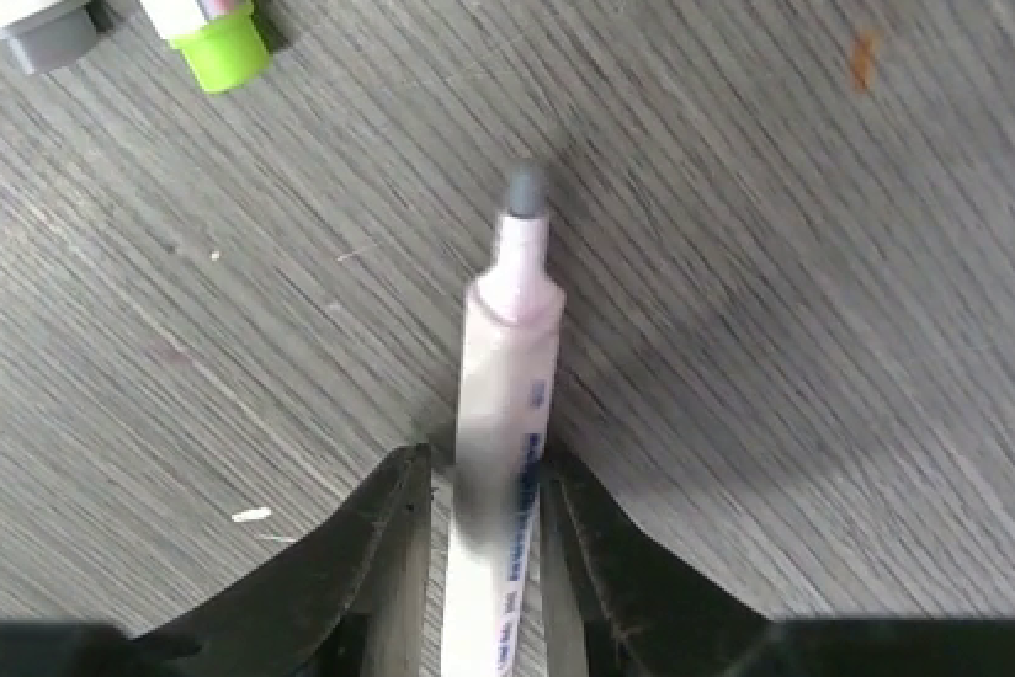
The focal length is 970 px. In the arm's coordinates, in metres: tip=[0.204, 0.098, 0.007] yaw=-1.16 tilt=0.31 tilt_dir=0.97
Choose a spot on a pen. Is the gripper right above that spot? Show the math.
Pen: at (513, 301)
Spot straight below the gripper: (482, 471)
Gap right in the picture ≈ 0.006 m
Gap up in the picture ≈ 0.036 m
Picture right, in the arm's axes = (cos(yaw), sin(yaw)) = (cos(-1.16), sin(-1.16)) = (0.399, -0.917)
Picture up, in the arm's axes = (-sin(yaw), cos(yaw)) = (0.917, 0.399)
Move = gap right * picture right + gap up * picture up = 0.006 * (0.399, -0.917) + 0.036 * (0.917, 0.399) = (0.035, 0.009) m
Target = tip + move = (0.204, 0.098) + (0.035, 0.009) = (0.239, 0.107) m
Length of the move = sqrt(0.035^2 + 0.009^2) = 0.036 m
Lined up (within 0.02 m)? 0.036 >= 0.02, so no
